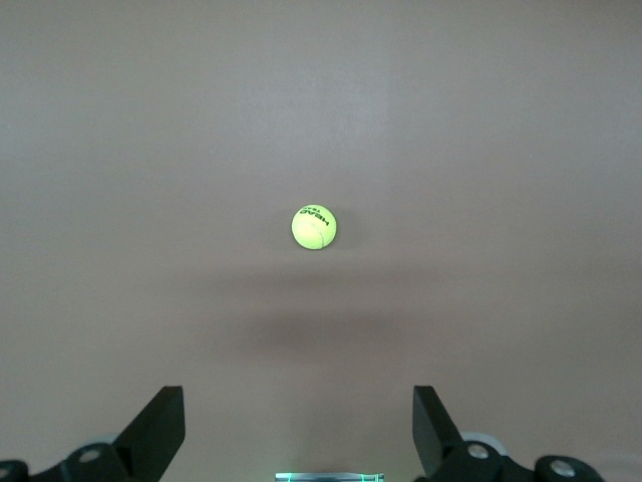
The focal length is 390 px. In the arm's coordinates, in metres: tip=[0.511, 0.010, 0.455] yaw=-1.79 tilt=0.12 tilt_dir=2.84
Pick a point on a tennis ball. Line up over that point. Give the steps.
Tennis ball: pixel (313, 223)
Going straight down, the gripper lands at: (319, 231)
Offset right in the picture ≈ -0.009 m
Offset up in the picture ≈ 0.011 m
Picture right, in the arm's axes = (cos(yaw), sin(yaw)) = (cos(-1.79), sin(-1.79)) = (-0.217, -0.976)
Picture up, in the arm's axes = (-sin(yaw), cos(yaw)) = (0.976, -0.217)
Move = offset right * picture right + offset up * picture up = -0.009 * (-0.217, -0.976) + 0.011 * (0.976, -0.217) = (0.013, 0.006) m
Goal = tip + move = (0.511, 0.010) + (0.013, 0.006) = (0.524, 0.016) m
Length of the move = sqrt(0.013^2 + 0.006^2) = 0.014 m
Lined up to begin with (within 0.02 m)? 0.014 < 0.02, so yes
